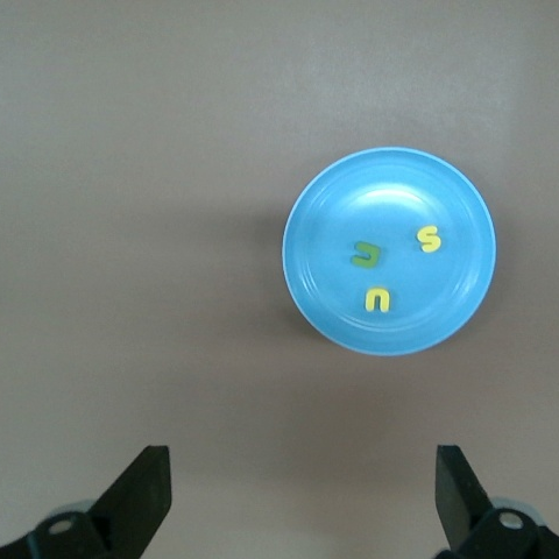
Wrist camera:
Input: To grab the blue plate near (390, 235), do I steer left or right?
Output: Right.
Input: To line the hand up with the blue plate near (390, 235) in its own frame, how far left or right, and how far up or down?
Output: Right: 6.5 cm, then up: 8.5 cm.
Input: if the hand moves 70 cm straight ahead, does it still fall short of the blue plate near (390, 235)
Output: No.
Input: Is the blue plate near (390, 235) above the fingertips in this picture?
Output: Yes.
